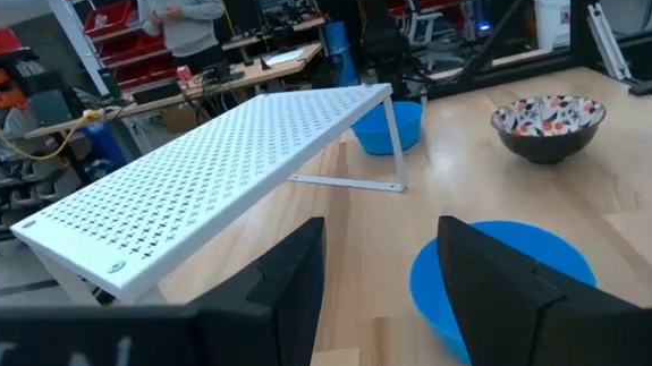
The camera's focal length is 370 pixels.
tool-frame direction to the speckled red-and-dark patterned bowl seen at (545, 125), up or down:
down
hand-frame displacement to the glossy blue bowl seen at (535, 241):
right by 13.3 cm, then down by 9.2 cm, then forward by 15.3 cm
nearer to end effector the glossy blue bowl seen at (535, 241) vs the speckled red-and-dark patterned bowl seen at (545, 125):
the glossy blue bowl
